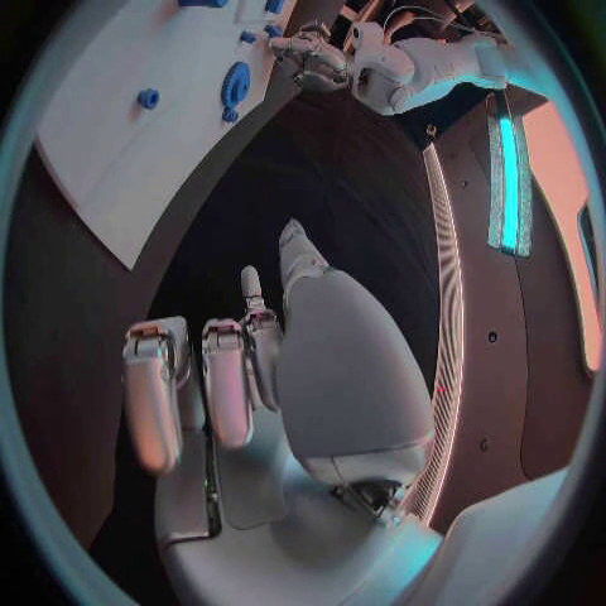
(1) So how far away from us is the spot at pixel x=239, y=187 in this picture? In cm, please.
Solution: 33.9 cm from the camera.
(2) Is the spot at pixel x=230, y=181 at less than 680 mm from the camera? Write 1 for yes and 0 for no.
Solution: 1
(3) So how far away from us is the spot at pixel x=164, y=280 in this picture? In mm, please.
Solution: The spot at pixel x=164, y=280 sits about 259 mm away.
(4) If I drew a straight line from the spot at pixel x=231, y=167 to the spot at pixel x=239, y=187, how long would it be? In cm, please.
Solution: roughly 5.1 cm
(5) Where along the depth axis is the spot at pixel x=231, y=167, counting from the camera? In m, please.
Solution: The camera is 0.334 m from the spot at pixel x=231, y=167.
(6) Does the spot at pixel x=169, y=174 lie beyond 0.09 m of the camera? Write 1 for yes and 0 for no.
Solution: 1
